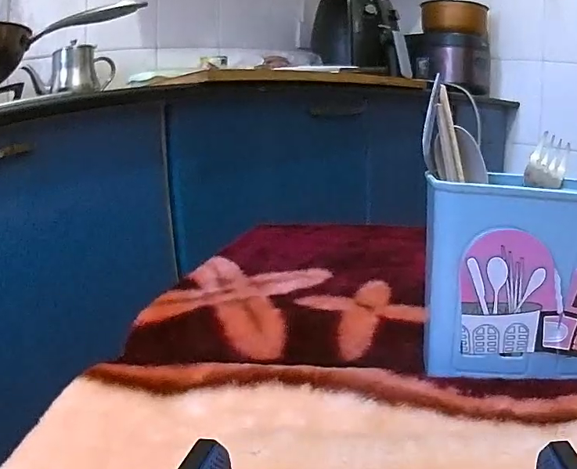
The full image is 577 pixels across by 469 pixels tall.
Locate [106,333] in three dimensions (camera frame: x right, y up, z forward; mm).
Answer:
(-270, -133, 664)

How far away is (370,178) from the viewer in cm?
103.4

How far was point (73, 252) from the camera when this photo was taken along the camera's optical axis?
61.5 cm

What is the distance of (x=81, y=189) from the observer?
61.1 cm

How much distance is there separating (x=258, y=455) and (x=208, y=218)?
59.7cm

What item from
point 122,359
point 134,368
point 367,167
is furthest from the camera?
point 367,167

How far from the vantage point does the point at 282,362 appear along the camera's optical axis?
0.280 metres

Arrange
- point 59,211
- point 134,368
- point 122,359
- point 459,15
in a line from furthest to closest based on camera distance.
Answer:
point 459,15 → point 59,211 → point 122,359 → point 134,368

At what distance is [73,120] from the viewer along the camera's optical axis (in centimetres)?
58.6

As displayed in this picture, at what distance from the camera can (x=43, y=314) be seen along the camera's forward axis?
593mm

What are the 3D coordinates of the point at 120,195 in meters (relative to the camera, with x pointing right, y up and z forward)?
(-0.238, 0.061, 0.654)

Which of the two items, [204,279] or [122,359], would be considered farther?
[204,279]

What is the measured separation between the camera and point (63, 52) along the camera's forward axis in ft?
3.045

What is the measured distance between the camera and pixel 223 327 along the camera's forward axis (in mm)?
324

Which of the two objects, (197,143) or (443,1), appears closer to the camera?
(197,143)

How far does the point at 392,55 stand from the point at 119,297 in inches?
37.00

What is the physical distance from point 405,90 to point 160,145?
610 millimetres

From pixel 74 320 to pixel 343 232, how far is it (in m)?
0.392

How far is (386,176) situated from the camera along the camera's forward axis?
3.519 ft

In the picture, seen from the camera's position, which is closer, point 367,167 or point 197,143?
point 197,143

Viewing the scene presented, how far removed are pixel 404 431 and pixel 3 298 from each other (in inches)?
21.74

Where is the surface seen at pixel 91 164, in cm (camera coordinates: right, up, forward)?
(-26.9, 10.1, 61.6)

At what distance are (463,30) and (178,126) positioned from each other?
1073 mm
